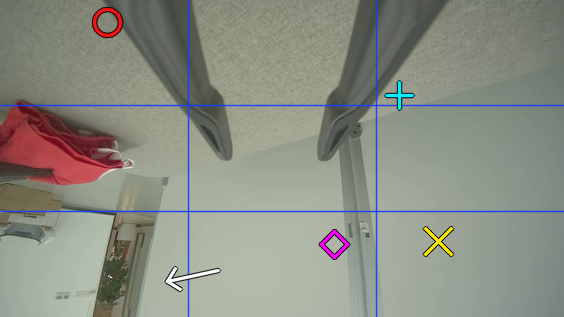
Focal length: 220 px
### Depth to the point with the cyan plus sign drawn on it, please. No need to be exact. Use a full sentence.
Measured from the camera, the point with the cyan plus sign drawn on it is 24 cm away.

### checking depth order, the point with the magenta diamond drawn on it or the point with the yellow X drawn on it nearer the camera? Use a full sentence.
For the point with the magenta diamond drawn on it versus the point with the yellow X drawn on it, closer to the camera is the point with the yellow X drawn on it.

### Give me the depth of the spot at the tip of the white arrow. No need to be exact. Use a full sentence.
The spot at the tip of the white arrow lies at roughly 89 cm from the camera.

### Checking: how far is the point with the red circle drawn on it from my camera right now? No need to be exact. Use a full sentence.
The point with the red circle drawn on it lies at roughly 16 cm from the camera.

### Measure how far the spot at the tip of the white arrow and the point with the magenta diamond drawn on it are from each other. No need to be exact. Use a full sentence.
The vector from the spot at the tip of the white arrow to the point with the magenta diamond drawn on it has a length of 75 cm.

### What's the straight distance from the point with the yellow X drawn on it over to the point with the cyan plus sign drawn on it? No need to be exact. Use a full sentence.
Taking depth into account, the point with the yellow X drawn on it and the point with the cyan plus sign drawn on it are 37 cm apart.

